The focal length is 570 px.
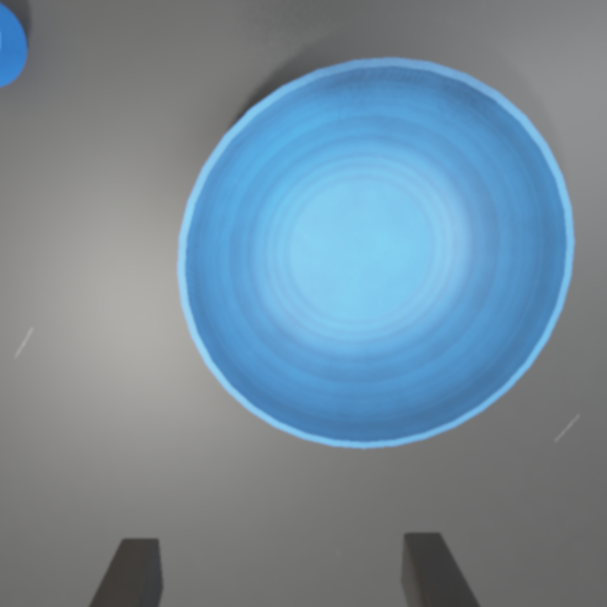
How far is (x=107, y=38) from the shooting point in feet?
0.842

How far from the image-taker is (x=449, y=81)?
23.1 centimetres

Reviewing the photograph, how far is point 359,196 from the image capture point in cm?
28.2

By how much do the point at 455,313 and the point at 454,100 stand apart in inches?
4.13

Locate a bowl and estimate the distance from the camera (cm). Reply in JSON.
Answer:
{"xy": [375, 252], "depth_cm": 29.1}

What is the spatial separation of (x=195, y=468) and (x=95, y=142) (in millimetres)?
182

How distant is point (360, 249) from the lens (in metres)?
0.290

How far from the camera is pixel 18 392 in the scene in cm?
30.1

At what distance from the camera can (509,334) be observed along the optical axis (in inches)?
10.93

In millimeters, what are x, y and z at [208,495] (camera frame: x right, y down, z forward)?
(-55, 111, 329)

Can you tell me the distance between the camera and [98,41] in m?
0.257

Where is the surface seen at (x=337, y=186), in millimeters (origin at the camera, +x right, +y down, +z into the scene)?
(16, -57, 280)

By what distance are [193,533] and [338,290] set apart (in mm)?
170

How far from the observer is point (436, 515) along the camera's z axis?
0.345m
